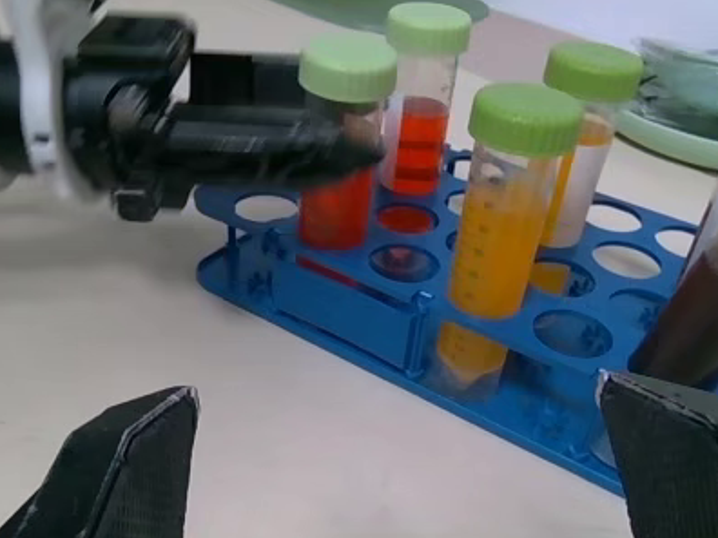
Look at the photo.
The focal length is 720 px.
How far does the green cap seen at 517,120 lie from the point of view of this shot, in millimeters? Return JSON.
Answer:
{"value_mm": 216}
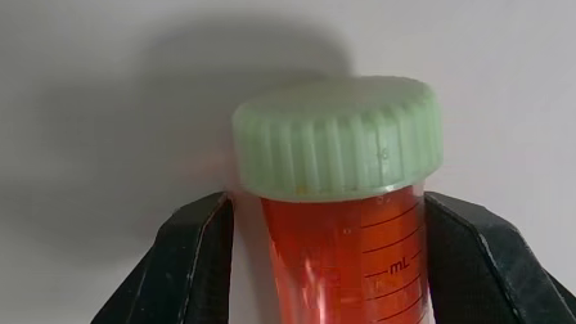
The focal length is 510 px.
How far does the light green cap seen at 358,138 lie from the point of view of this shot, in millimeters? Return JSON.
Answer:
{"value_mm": 80}
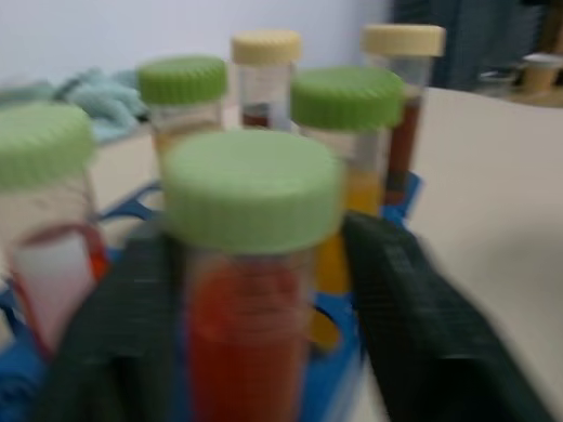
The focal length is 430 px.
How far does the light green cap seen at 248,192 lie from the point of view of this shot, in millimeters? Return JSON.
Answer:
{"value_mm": 77}
